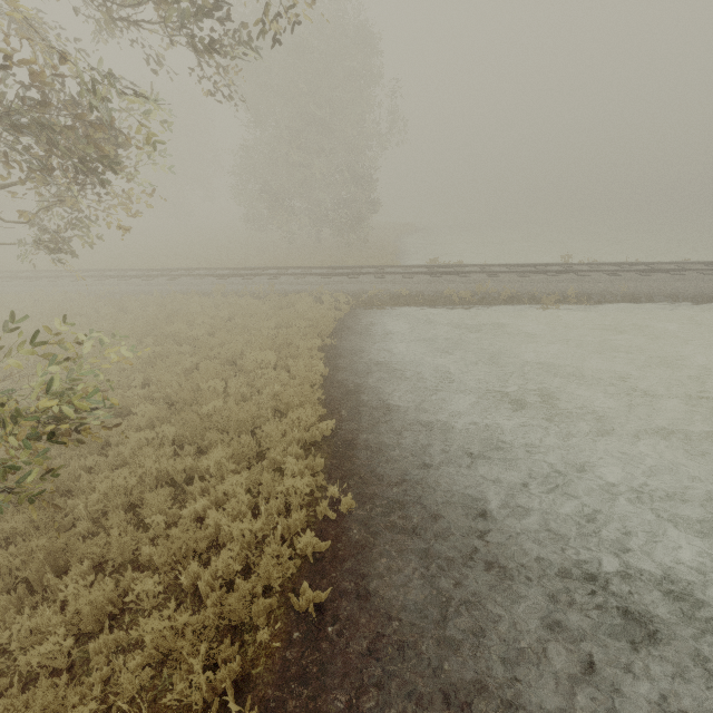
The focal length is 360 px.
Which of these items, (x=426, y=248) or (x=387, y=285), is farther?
(x=426, y=248)

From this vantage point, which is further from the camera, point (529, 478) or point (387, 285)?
point (387, 285)

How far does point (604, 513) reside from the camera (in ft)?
20.5

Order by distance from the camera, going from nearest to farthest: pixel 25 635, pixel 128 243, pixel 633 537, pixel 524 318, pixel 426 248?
pixel 25 635 → pixel 633 537 → pixel 524 318 → pixel 426 248 → pixel 128 243

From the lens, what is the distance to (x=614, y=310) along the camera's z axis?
15.6 meters

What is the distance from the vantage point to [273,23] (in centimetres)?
548

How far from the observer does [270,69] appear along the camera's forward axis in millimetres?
21547

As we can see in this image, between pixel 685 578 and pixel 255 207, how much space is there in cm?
3114

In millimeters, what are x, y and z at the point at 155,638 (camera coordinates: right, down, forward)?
(-2351, 3302, 4168)

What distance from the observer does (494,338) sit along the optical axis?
13.3 metres

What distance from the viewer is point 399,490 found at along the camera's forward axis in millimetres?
6672

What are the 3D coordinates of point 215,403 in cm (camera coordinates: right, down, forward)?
(-336, 113, 849)

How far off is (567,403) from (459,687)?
7313 millimetres

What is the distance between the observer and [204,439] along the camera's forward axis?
795 centimetres

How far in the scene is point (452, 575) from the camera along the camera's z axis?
17.2 ft

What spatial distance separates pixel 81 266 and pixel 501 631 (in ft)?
97.8

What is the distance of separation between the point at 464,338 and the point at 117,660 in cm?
1211

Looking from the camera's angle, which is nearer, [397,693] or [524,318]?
[397,693]

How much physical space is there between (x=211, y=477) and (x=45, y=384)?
144 inches

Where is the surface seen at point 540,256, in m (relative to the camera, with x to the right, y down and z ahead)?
(13.94, -7.54, 26.95)

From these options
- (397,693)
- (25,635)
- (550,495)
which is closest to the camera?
(397,693)
